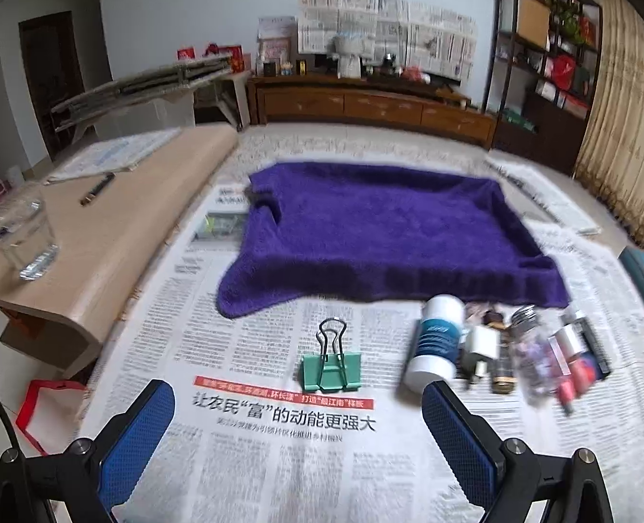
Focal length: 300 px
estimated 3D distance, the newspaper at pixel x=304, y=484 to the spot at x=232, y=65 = 2.339 m
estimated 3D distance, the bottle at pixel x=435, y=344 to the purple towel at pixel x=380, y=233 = 0.166 m
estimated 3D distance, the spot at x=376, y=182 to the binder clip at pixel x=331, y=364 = 0.290 m
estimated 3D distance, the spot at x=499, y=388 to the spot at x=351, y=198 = 0.287 m
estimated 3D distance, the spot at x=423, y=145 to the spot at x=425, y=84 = 0.478 m
